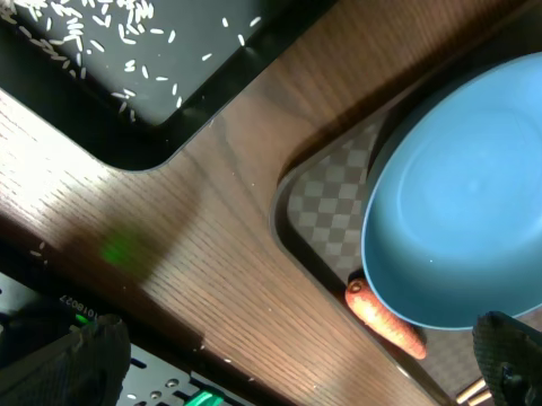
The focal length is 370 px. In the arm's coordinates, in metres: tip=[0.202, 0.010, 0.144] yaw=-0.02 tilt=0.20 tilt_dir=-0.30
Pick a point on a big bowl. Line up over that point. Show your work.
Big bowl: at (499, 193)
Spot straight below the gripper: (249, 136)
Error right in the picture ≈ 0.187 m
Error up in the picture ≈ -0.052 m
Picture right, in the arm's axes = (cos(yaw), sin(yaw)) = (cos(-0.02), sin(-0.02)) = (1.000, -0.020)
Picture up, in the arm's axes = (-sin(yaw), cos(yaw)) = (0.020, 1.000)
Move = error right * picture right + error up * picture up = 0.187 * (1.000, -0.020) + (-0.052) * (0.020, 1.000) = (0.186, -0.056) m
Target = tip + move = (0.202, 0.010) + (0.186, -0.056) = (0.388, -0.046) m
Distance to move = sqrt(0.186^2 + (-0.056)^2) = 0.194 m
Lined up before the move (within 0.02 m)? 0.194 >= 0.02, so no
